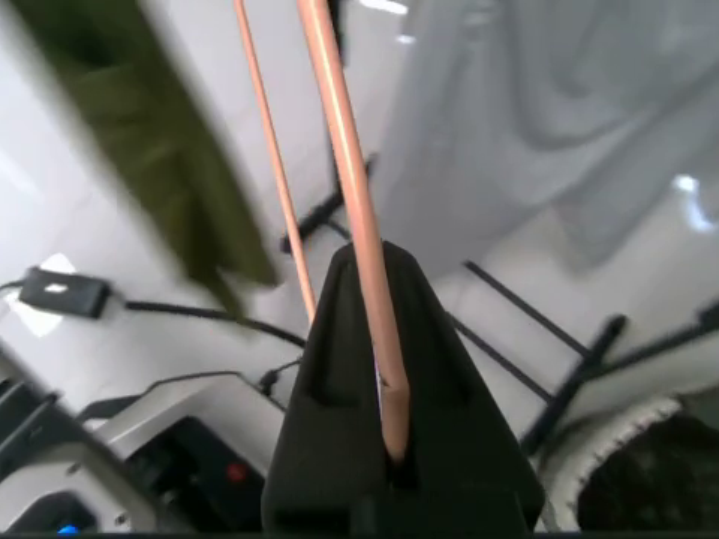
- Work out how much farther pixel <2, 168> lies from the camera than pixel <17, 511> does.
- about 94.1cm
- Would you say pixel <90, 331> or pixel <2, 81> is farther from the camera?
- pixel <2, 81>
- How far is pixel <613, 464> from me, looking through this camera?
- about 102.0cm
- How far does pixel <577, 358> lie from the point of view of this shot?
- about 113.7cm
